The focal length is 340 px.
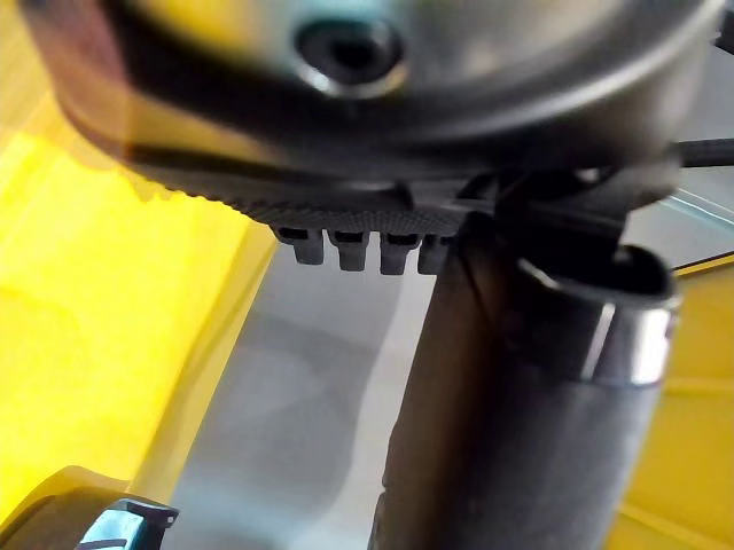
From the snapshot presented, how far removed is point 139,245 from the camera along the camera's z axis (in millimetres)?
229

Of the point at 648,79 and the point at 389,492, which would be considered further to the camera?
the point at 389,492

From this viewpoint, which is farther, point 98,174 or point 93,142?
point 98,174

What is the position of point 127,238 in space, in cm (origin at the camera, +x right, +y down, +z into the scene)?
(-15.9, -3.4, 21.4)

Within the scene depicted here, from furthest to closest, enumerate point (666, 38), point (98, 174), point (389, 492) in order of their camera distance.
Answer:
point (98, 174) > point (389, 492) > point (666, 38)

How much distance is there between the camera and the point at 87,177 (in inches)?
6.59

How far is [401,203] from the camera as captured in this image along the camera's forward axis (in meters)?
0.062

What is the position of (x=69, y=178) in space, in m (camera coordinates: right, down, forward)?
(-0.144, -0.053, 0.157)

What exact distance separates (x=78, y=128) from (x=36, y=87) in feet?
0.407

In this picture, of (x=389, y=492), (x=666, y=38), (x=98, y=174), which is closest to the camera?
(x=666, y=38)

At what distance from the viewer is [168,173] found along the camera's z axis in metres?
0.055

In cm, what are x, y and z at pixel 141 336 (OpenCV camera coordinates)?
(-18.5, 3.3, 26.4)

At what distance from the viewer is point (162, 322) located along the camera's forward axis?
0.292m

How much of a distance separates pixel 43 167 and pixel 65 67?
141mm

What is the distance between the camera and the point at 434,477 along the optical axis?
0.180ft

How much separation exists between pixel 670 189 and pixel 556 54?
2.9cm

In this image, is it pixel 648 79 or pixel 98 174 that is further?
pixel 98 174

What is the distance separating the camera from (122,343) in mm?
240

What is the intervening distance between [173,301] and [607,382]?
13.22 inches

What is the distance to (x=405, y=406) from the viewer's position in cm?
6.6

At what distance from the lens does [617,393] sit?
0.137 feet

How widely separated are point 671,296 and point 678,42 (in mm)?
29

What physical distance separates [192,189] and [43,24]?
0.087 ft
